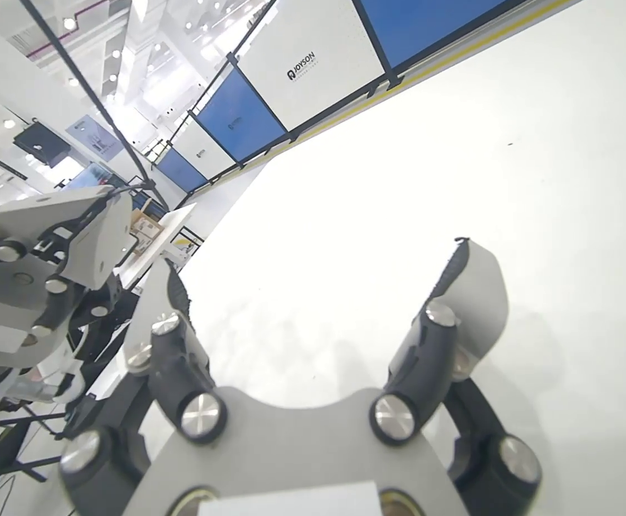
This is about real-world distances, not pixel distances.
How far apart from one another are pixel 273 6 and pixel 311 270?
2.644 m

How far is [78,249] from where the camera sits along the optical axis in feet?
0.362

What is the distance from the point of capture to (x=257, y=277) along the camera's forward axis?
0.327 meters

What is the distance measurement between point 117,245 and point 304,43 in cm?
263.2

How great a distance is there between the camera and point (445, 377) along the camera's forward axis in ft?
0.217

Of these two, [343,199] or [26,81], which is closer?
[343,199]

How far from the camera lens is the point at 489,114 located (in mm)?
238

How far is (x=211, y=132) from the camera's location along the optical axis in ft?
11.141

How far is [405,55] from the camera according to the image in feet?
6.042

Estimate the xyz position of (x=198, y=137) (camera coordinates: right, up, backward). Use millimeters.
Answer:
(-1669, 1797, -3536)

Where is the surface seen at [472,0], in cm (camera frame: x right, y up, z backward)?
(98.0, 158.6, -146.9)

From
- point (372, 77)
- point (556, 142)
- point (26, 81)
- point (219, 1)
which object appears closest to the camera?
point (556, 142)

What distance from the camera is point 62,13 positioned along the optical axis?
3.448 meters

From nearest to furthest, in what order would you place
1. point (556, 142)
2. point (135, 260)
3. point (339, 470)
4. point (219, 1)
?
point (339, 470), point (556, 142), point (135, 260), point (219, 1)

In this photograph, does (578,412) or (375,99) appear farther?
(375,99)

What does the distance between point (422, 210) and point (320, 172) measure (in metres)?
0.223

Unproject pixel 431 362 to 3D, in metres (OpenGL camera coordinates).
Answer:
(0.031, -0.027, -0.067)

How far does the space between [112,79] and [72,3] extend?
110.3 cm

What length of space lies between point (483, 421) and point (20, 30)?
20.278ft

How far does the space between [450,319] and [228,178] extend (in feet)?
13.657

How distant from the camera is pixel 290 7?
1.865 m

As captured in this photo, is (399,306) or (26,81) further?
(26,81)

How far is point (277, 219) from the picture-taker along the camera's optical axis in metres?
0.398
